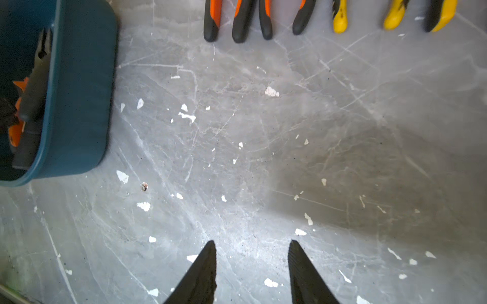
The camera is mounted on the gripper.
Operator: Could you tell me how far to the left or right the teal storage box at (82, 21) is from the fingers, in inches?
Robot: That's 7.2 inches to the left.
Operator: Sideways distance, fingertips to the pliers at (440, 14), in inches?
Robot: Best guess: 5.7 inches to the right.
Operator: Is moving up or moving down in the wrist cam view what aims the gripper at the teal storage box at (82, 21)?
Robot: Direction: up.
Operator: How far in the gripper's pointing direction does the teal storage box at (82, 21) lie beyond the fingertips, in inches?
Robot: About 6.3 inches along the axis.
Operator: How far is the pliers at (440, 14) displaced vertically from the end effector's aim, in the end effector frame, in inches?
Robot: Approximately 4.7 inches up.
